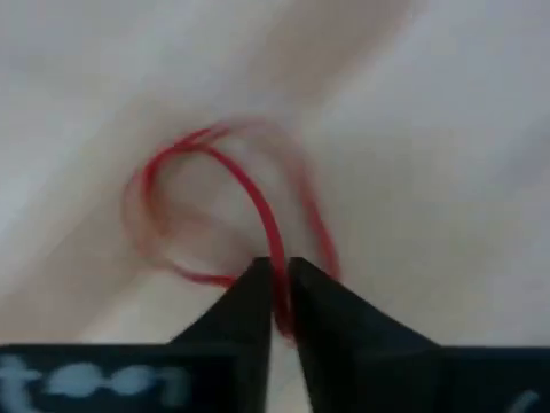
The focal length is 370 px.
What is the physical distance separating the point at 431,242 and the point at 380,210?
0.017m

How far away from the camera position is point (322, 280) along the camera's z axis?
0.294 ft

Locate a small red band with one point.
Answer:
(275, 255)

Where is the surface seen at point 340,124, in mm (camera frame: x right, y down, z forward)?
(18, -23, 105)

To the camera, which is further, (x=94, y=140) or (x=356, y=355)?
(x=94, y=140)

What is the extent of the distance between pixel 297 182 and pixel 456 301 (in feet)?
0.189

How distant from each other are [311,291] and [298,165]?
0.128 ft

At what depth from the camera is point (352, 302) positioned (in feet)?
0.253

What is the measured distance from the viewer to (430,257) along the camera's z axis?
10.9 centimetres

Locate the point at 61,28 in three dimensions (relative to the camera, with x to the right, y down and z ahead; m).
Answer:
(-0.062, -0.052, 0.103)

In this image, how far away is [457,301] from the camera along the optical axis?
11.1cm

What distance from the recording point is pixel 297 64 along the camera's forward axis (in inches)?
4.08

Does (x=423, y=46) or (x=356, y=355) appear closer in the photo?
(x=356, y=355)

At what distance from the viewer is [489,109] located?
0.343ft

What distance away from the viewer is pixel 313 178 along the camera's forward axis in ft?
0.352

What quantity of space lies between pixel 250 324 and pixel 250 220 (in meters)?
0.046

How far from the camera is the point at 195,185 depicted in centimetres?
10.8
